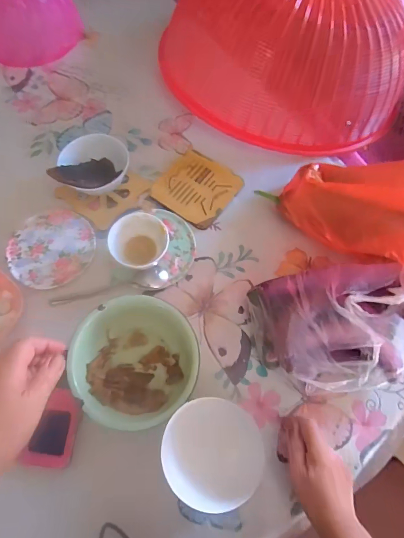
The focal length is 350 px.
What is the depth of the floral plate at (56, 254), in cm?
62.6
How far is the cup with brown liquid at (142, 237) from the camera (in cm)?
58.9
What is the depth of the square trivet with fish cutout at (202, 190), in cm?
66.9
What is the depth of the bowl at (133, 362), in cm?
52.9
